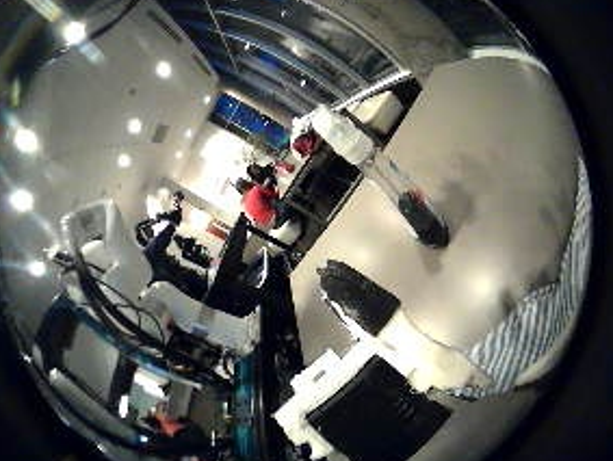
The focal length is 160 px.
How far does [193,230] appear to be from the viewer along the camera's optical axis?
545.3 cm

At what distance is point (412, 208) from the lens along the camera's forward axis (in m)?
0.165

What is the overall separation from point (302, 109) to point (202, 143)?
404.3cm

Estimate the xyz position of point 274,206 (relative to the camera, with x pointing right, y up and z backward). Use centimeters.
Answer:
(-40.0, 29.6, -199.9)

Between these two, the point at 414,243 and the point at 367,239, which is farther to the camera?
the point at 367,239

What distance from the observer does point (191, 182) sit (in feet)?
17.545

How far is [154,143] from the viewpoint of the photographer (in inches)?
122.67

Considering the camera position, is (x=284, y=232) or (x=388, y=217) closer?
(x=388, y=217)

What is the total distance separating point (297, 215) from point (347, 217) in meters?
1.798

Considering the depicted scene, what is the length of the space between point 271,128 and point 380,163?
717.7cm

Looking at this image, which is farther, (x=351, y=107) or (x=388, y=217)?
(x=351, y=107)

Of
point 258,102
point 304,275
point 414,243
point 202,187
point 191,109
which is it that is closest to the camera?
point 414,243

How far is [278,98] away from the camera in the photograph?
4.396 m

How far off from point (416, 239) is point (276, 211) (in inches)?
75.21

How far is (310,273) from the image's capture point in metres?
0.448

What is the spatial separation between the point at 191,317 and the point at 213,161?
6.731m

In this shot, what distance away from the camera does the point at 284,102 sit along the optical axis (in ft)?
14.848

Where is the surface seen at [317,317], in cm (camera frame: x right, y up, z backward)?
(2.6, -19.2, -34.1)

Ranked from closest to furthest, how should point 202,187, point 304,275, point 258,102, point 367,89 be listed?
point 304,275
point 367,89
point 258,102
point 202,187

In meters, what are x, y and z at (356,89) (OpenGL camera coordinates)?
(1.043, 2.762, -2.530)

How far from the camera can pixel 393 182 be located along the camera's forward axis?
155 millimetres

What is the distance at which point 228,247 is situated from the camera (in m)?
0.846

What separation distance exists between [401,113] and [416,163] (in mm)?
1800
